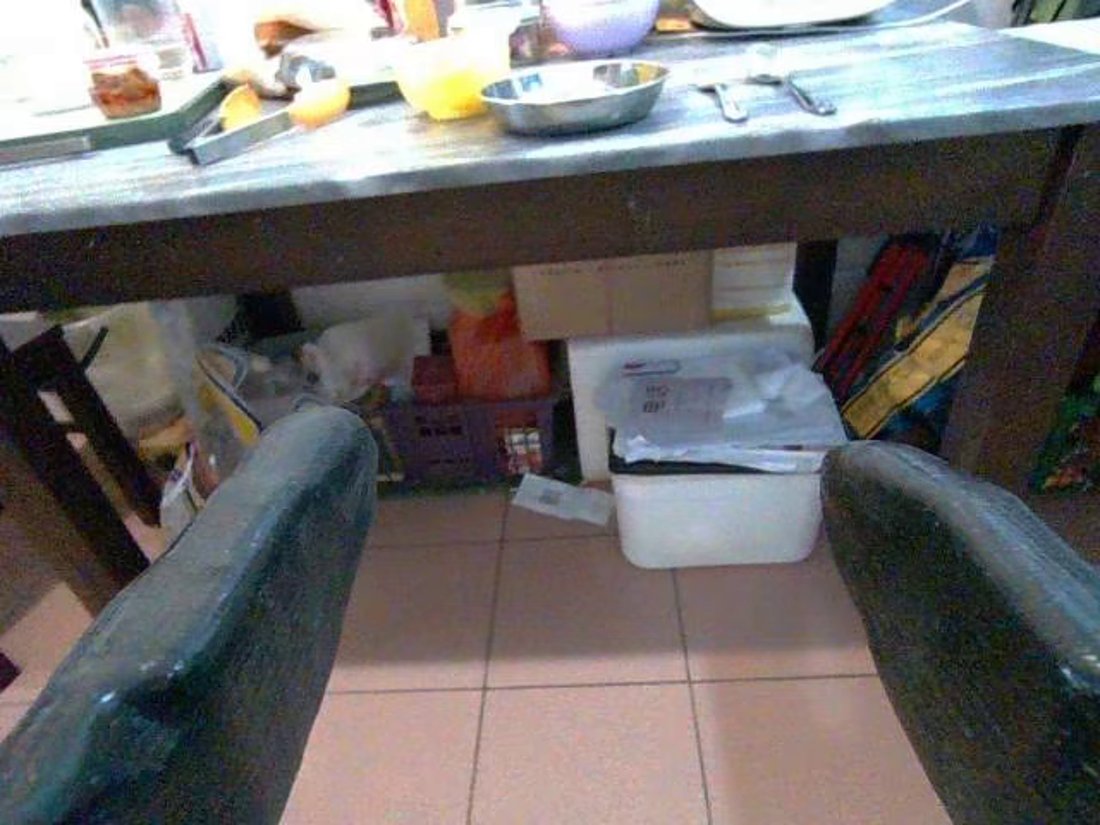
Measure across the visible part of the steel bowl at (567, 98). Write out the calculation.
Physical span ≈ 13.0 cm
Edges: (487, 105), (660, 90)
Span in pixels = sqrt((660 - 487)^2 + (105 - 90)^2) = 174 px
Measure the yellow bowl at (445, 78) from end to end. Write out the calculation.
Physical span ≈ 9.9 cm
Edges: (400, 89), (509, 65)
Span in pixels = sqrt((509 - 400)^2 + (89 - 65)^2) = 112 px
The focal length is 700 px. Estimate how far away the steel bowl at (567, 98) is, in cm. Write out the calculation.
Distance = focal length * physical span / span in pixels = 700 * 13.0 / 174 = 52.3 cm
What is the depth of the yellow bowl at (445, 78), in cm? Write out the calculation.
Distance = focal length * physical span / span in pixels = 700 * 9.9 / 112 = 61.9 cm
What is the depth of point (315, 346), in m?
1.119
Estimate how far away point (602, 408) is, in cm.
104.5
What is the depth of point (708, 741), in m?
0.885
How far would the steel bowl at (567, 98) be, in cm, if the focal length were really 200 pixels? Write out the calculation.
Distance = focal length * physical span / span in pixels = 200 * 13.0 / 174 = 14.9 cm
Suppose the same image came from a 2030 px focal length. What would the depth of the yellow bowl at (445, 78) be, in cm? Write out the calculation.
Distance = focal length * physical span / span in pixels = 2030 * 9.9 / 112 = 179.4 cm
